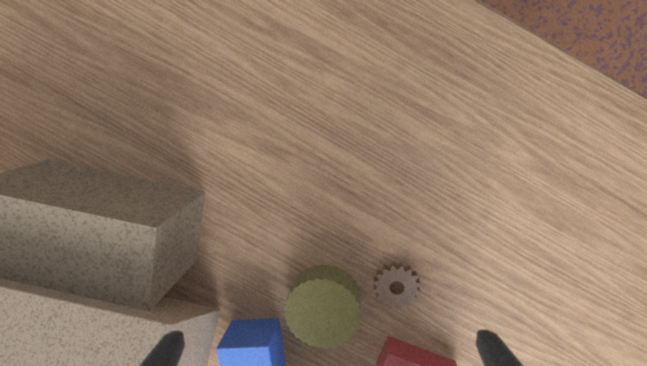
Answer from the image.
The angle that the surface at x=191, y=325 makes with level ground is 90 deg.
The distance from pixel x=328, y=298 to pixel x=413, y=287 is 5.8 centimetres.
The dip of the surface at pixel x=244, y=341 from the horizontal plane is 90 deg.
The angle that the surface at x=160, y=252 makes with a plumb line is 0 deg.
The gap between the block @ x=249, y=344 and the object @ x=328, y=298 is 1.2 centimetres.
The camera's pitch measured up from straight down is 16 deg.
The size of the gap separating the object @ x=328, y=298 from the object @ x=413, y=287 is 1.0 centimetres.
